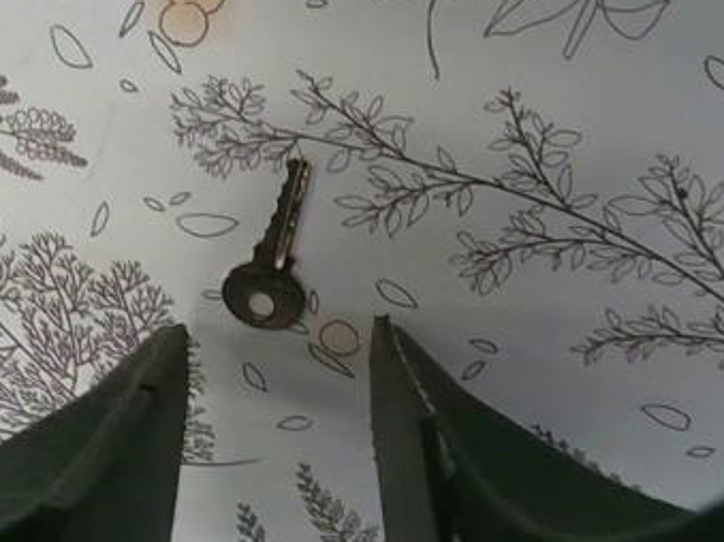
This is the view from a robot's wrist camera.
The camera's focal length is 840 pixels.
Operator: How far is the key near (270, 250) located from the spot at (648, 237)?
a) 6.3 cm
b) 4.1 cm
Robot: a) 6.3 cm
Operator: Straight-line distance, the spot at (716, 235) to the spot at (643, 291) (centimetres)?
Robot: 1.4 cm
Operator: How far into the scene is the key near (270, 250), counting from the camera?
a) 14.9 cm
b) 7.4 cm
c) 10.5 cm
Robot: a) 14.9 cm
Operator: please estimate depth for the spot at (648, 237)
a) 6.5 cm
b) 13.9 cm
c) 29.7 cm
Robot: b) 13.9 cm
